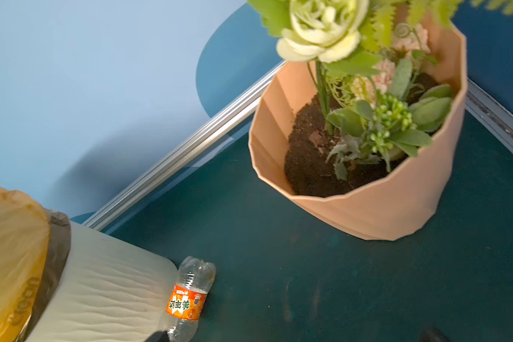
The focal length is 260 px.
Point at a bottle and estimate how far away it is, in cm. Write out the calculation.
Position in the image: (196, 271)
Edge pixels: (167, 305), (199, 316)
Size in pixels = √((199 − 167)² + (316 − 305)²) = 34 px
Actual size ≈ 5.3 cm
Distance = focal length × actual size / size in pixels = 260 × 5.3 / 34 = 40.5 cm
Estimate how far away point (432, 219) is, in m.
0.316
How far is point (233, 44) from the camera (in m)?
0.462
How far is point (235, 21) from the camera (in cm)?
43.7
